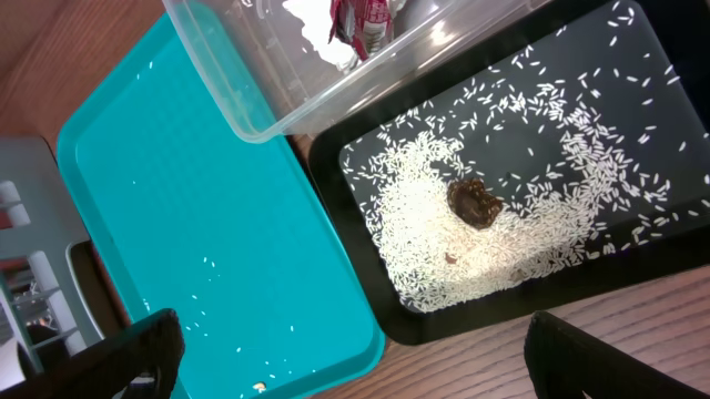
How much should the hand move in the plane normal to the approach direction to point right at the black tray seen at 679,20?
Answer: 208 mm to the right, 80 mm up
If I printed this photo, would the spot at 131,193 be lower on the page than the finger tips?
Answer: no
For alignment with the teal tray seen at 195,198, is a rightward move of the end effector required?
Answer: no
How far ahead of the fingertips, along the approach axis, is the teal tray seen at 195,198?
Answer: 288 mm
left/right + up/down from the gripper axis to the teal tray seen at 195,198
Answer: 175 mm to the left, 95 mm down
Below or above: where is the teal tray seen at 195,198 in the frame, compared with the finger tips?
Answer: above
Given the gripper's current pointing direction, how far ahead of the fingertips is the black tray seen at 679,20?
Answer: 186 mm
